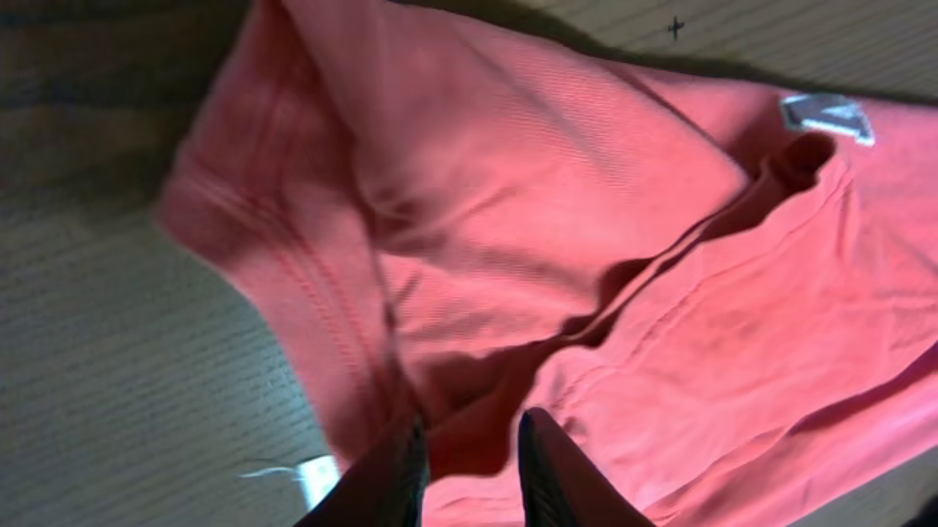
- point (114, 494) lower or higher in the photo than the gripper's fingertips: lower
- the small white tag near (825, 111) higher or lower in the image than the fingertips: higher
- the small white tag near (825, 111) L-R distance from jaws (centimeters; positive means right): +13
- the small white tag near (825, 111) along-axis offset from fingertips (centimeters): 11
